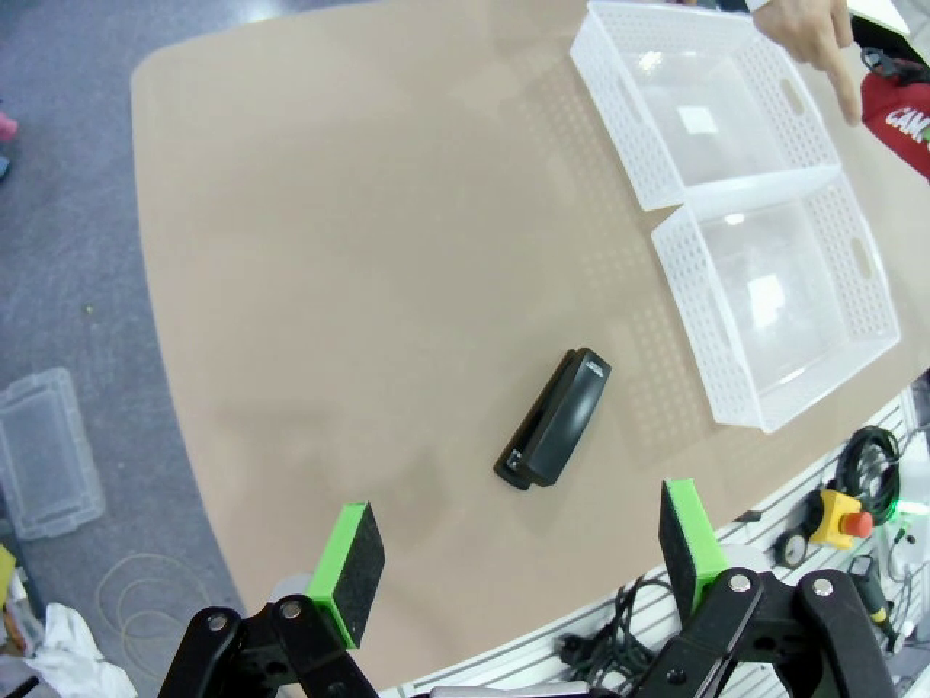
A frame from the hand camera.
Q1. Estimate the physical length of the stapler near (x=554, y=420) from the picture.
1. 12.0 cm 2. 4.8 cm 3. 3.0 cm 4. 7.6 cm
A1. 1. 12.0 cm

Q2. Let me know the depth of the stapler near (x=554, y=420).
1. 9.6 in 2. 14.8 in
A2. 2. 14.8 in

